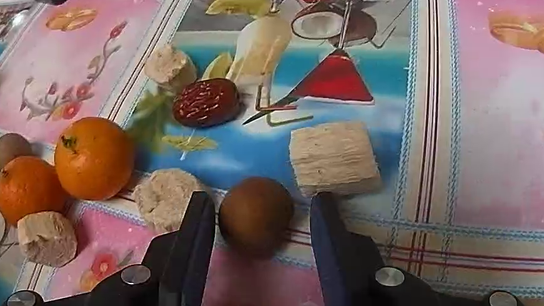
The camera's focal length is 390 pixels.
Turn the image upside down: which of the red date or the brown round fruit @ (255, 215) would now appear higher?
The brown round fruit.

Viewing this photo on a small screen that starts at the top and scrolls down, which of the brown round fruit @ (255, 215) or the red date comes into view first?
The red date.

